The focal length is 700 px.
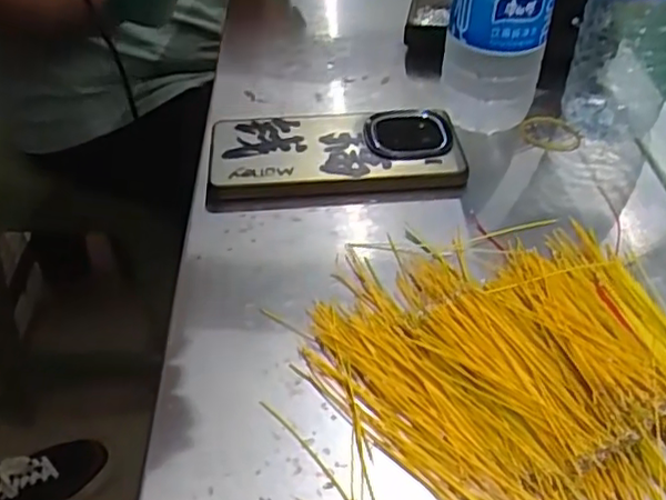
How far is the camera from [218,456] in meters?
0.297

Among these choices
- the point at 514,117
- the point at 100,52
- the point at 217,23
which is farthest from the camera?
the point at 217,23

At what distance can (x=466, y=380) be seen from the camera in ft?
1.019

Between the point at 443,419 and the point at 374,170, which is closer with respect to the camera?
the point at 443,419

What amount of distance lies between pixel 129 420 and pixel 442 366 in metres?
0.981

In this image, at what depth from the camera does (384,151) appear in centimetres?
44.2

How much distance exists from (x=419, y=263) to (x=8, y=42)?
56.4 centimetres

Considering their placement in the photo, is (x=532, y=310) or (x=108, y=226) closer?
(x=532, y=310)

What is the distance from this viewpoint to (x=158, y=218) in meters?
0.970

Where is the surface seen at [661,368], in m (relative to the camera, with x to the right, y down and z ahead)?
(0.142, 0.051, 0.306)

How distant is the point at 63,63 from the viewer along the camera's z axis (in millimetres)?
740

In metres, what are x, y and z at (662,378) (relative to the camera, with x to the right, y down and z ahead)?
(0.140, 0.055, 0.300)

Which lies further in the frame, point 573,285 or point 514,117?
point 514,117

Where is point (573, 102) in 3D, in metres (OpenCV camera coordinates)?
(0.172, -0.105, 0.504)

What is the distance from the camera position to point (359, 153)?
0.443 meters

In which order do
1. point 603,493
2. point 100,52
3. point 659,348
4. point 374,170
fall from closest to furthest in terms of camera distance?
1. point 603,493
2. point 659,348
3. point 374,170
4. point 100,52

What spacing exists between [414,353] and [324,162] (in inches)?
6.19

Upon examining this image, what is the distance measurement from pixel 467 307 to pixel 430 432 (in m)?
0.066

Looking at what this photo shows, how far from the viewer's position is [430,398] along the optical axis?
1.027ft

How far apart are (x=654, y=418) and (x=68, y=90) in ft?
2.260

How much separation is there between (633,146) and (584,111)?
42 mm

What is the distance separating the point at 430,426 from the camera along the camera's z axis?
0.304 metres

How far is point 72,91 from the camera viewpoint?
0.770 metres
